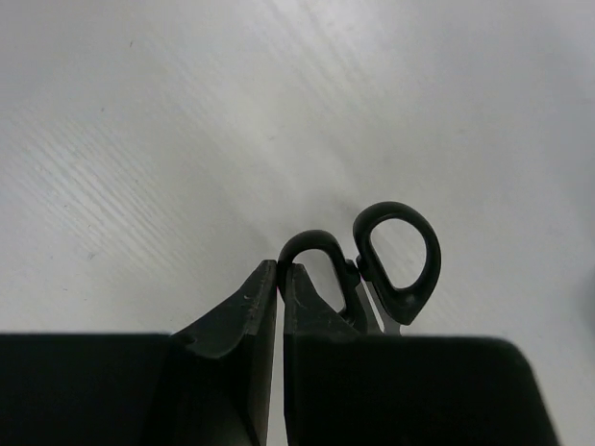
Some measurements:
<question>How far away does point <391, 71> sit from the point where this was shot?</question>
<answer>~17.9 centimeters</answer>
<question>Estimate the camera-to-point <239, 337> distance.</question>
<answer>~7.6 centimeters</answer>
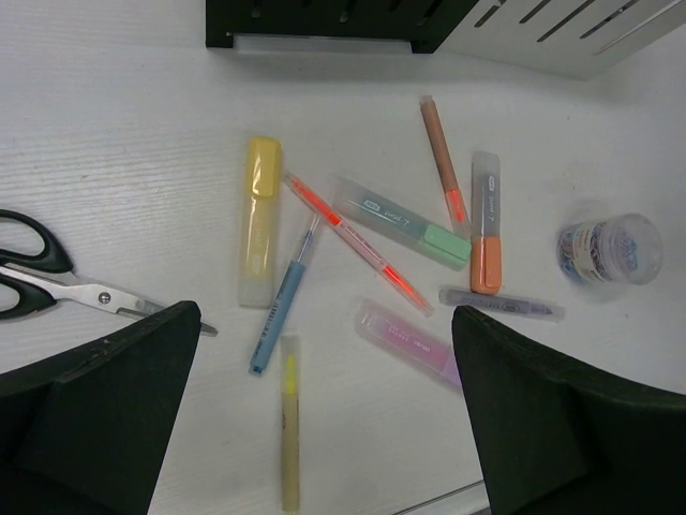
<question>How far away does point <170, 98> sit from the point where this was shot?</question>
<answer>~28.6 centimeters</answer>
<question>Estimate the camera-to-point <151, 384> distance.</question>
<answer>~11.4 centimeters</answer>
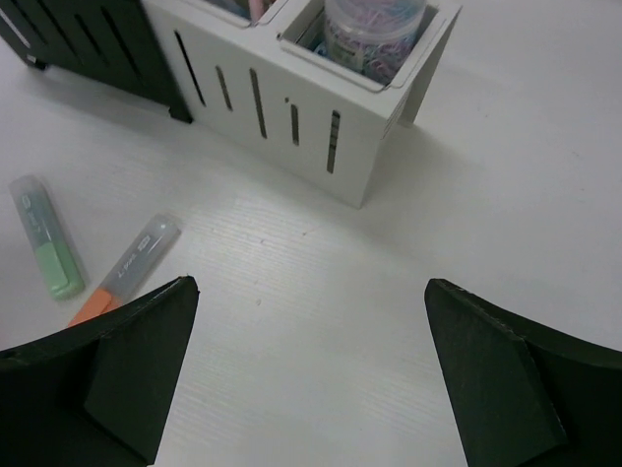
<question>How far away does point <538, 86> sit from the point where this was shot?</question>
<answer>~38.7 centimeters</answer>
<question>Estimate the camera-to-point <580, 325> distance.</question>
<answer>~30.3 centimeters</answer>
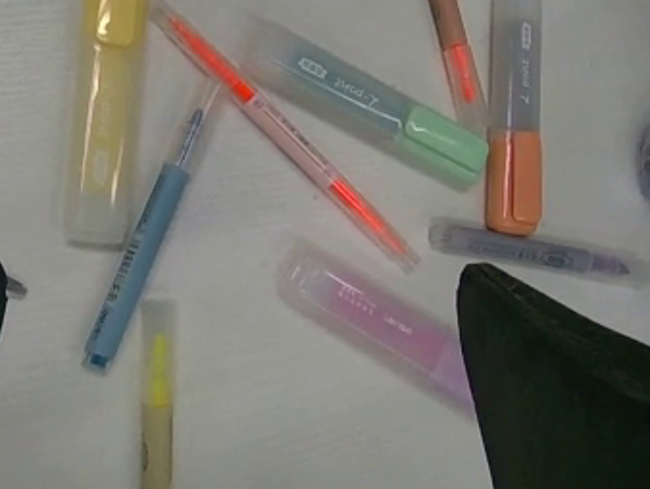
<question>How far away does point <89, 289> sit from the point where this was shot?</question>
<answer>~27.3 centimeters</answer>
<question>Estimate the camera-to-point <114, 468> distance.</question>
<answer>~27.5 centimeters</answer>
